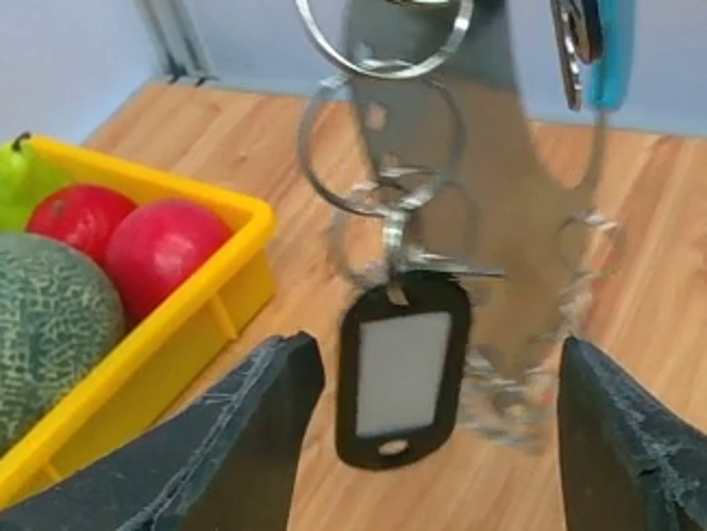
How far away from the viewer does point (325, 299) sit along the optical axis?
574 millimetres

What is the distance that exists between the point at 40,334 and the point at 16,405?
0.04m

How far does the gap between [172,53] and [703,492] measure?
833mm

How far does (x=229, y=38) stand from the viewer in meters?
0.84

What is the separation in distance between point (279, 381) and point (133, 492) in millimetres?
42

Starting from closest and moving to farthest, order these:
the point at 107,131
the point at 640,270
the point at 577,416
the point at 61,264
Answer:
the point at 577,416
the point at 61,264
the point at 640,270
the point at 107,131

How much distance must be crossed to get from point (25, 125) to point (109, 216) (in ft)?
0.74

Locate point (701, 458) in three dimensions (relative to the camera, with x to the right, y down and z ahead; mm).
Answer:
(36, 20, 95)

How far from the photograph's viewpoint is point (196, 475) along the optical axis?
0.300 feet

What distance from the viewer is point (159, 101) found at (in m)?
0.81

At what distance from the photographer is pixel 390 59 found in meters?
0.14

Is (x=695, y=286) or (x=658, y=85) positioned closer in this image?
(x=695, y=286)

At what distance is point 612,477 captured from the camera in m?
0.10

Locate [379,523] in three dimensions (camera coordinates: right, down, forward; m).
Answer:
(0.013, 0.121, 0.446)

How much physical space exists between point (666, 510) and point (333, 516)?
0.39 m

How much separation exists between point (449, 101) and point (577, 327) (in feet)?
1.24

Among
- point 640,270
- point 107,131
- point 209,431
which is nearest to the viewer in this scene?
point 209,431

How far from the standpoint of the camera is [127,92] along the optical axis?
33.35 inches

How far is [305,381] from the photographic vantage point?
0.15m

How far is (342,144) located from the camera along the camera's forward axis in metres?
0.69

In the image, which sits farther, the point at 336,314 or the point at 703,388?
the point at 336,314

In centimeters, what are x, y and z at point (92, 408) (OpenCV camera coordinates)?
(-12.6, 6.9, 47.1)

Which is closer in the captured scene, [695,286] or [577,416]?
[577,416]
